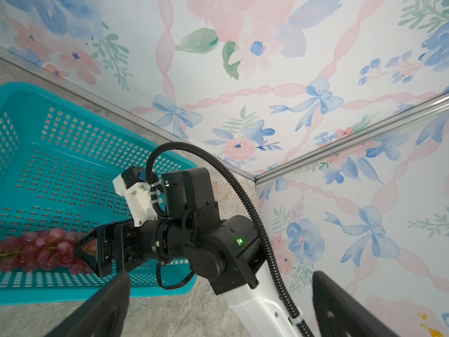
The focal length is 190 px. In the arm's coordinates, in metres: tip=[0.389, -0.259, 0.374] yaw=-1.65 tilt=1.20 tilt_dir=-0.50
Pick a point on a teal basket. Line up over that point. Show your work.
Teal basket: pixel (43, 155)
Where the gripper would land: (82, 289)
Offset right in the picture ≈ -0.104 m
Offset up in the picture ≈ 0.196 m
Picture right, in the arm's axes = (cos(yaw), sin(yaw)) = (cos(-1.65), sin(-1.65)) = (-0.079, -0.997)
Picture up, in the arm's axes = (-sin(yaw), cos(yaw)) = (0.997, -0.079)
Move = offset right × picture right + offset up × picture up = -0.104 × (-0.079, -0.997) + 0.196 × (0.997, -0.079) = (0.204, 0.088) m
New position = tip + move = (0.389, -0.259) + (0.204, 0.088) = (0.593, -0.171) m
Length of the move = √(0.204² + 0.088²) = 0.222 m
Lined up to begin with (within 0.02 m)? 0.222 ≥ 0.02, so no
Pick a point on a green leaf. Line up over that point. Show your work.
Green leaf: pixel (200, 41)
Where the gripper would land: (82, 289)
Offset right in the picture ≈ 0.034 m
Offset up in the picture ≈ 0.406 m
Picture right, in the arm's axes = (cos(yaw), sin(yaw)) = (cos(-1.65), sin(-1.65)) = (-0.079, -0.997)
Picture up, in the arm's axes = (-sin(yaw), cos(yaw)) = (0.997, -0.079)
Move = offset right × picture right + offset up × picture up = 0.034 × (-0.079, -0.997) + 0.406 × (0.997, -0.079) = (0.402, -0.066) m
New position = tip + move = (0.389, -0.259) + (0.402, -0.066) = (0.791, -0.325) m
Length of the move = √(0.402² + (-0.066)²) = 0.407 m
Lined up to begin with (within 0.02 m)? 0.407 ≥ 0.02, so no
